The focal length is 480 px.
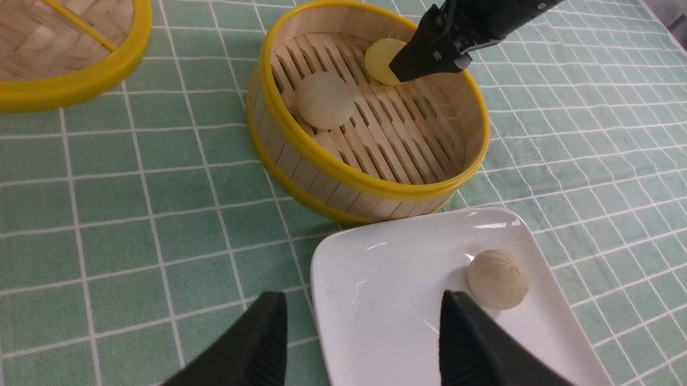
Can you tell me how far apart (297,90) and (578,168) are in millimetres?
379

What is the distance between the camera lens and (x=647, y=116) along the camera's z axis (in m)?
0.742

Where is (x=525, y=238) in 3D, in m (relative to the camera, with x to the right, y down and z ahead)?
(0.183, 0.041, 0.497)

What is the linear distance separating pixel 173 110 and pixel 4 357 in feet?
0.733

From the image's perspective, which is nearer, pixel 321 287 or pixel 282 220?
pixel 321 287

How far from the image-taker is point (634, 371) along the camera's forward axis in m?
0.460

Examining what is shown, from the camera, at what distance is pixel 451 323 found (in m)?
0.116

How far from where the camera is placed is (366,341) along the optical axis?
1.205 feet

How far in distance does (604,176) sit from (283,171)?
431mm

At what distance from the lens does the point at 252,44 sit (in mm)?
499

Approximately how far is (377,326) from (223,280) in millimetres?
123

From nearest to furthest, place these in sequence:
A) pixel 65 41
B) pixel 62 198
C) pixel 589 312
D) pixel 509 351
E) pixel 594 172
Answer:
1. pixel 509 351
2. pixel 62 198
3. pixel 65 41
4. pixel 589 312
5. pixel 594 172

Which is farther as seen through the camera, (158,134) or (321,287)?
(158,134)

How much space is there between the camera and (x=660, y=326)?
506mm

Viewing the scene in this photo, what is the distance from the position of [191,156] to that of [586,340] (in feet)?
1.271

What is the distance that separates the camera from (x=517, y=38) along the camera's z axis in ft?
2.349

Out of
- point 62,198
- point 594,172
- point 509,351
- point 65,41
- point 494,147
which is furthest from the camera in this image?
point 594,172

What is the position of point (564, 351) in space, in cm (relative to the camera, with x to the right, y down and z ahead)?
(19.6, 13.7, 43.8)

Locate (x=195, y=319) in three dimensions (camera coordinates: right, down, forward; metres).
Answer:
(-0.104, 0.083, 0.335)

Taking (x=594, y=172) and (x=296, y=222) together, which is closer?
(x=296, y=222)

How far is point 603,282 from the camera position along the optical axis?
1.669ft

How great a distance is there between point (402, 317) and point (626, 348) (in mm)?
244

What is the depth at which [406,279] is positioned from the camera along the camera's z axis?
41.1 cm
